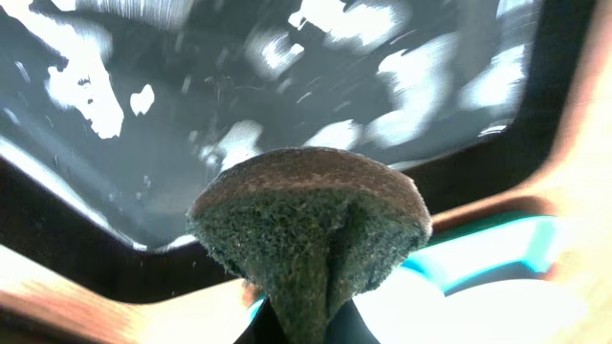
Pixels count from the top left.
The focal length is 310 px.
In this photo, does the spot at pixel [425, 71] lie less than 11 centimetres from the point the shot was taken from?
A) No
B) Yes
A)
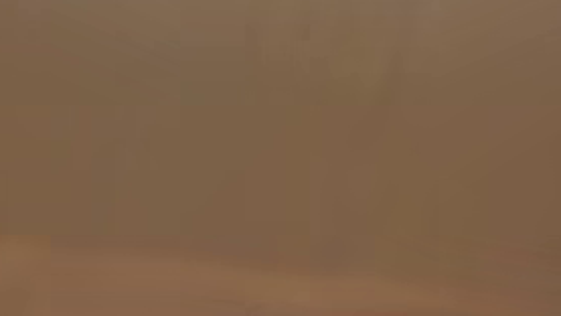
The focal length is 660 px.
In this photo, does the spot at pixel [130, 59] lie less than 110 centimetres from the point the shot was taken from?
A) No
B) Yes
B)
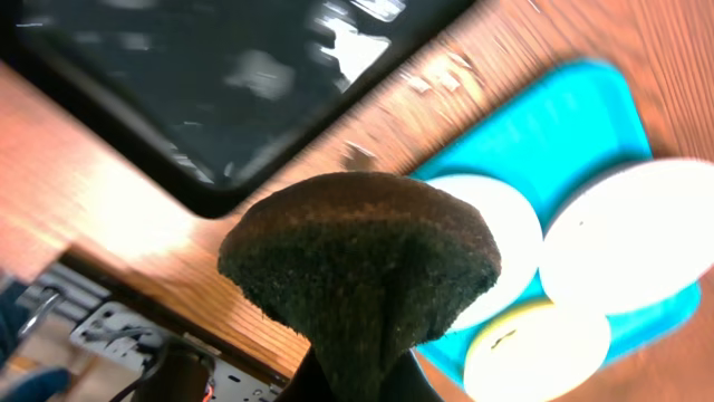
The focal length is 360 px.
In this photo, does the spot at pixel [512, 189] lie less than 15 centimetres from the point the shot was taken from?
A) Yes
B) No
B)
